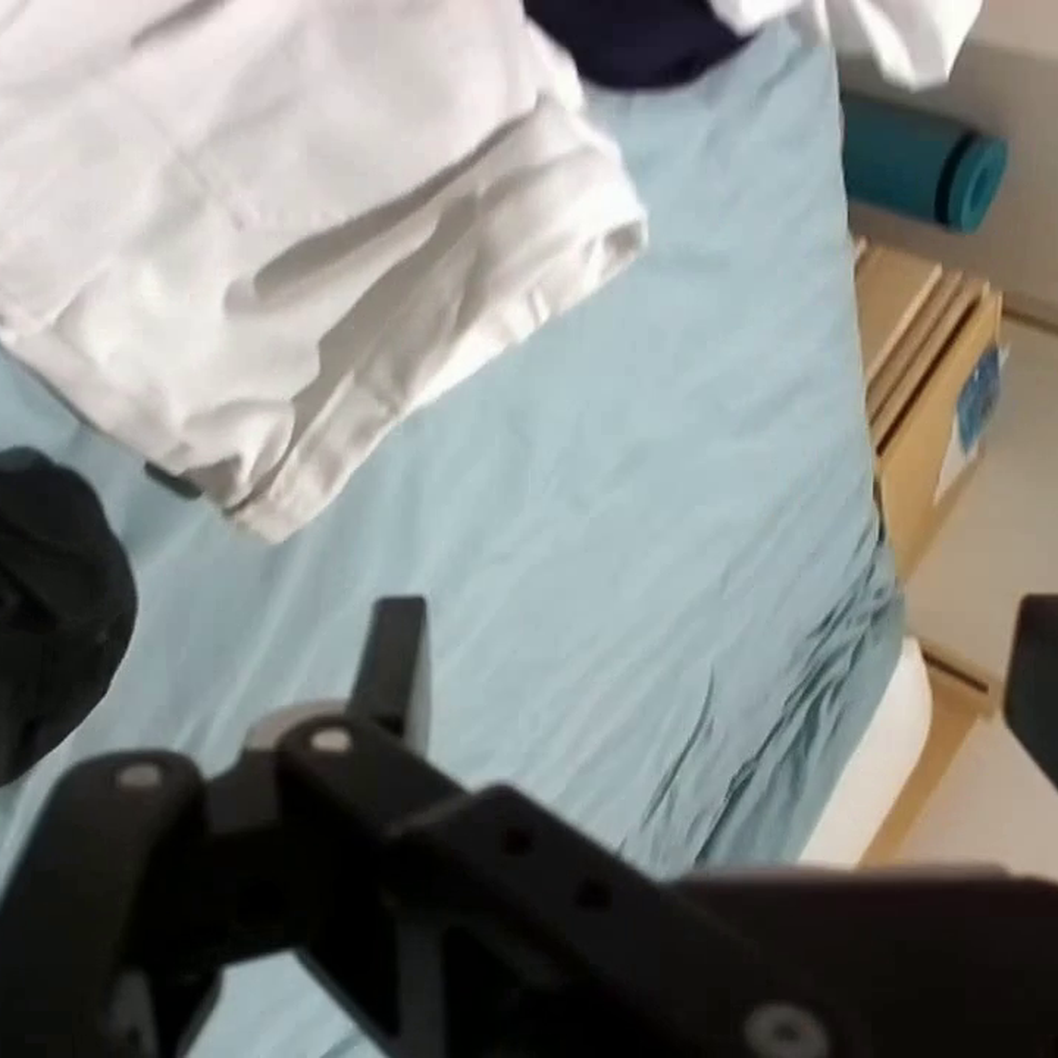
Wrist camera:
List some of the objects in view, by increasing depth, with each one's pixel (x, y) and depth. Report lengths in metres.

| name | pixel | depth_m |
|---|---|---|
| cardboard box | [933, 353] | 1.755 |
| teal yoga mat | [936, 169] | 1.904 |

